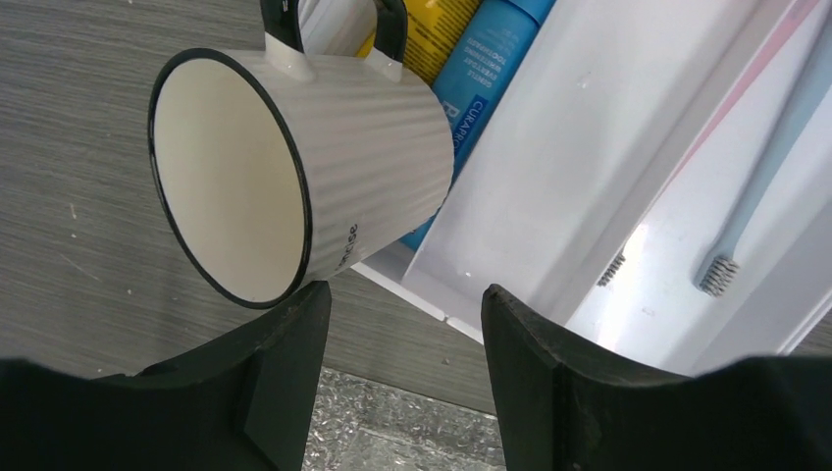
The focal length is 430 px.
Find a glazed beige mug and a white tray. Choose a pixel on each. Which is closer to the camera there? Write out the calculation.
Glazed beige mug: pixel (301, 146), depth ≈ 11.6 cm
White tray: pixel (634, 66), depth ≈ 20.6 cm
Compare the depths: 11.6 < 20.6
Closer to the camera: glazed beige mug
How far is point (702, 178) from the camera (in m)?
0.210
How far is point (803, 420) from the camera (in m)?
0.032
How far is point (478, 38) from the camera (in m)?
0.193
